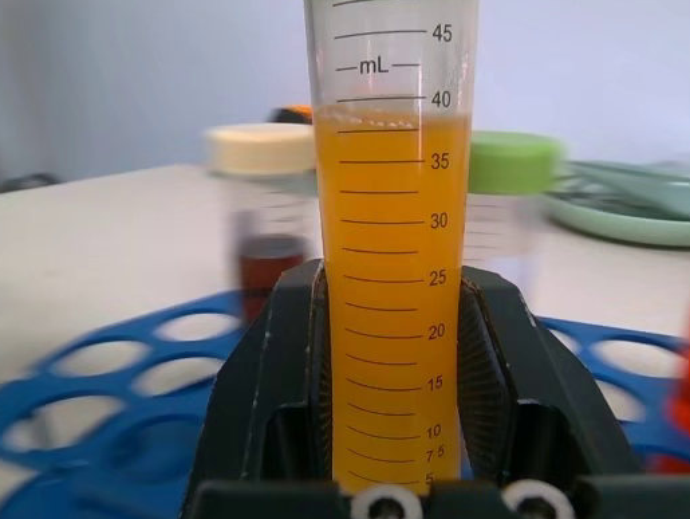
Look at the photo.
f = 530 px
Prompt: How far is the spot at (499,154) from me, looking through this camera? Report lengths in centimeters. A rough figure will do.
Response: 12

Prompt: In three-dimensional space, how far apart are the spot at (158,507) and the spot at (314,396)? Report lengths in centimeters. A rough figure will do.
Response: 7

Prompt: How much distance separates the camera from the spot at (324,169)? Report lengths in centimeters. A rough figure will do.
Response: 9

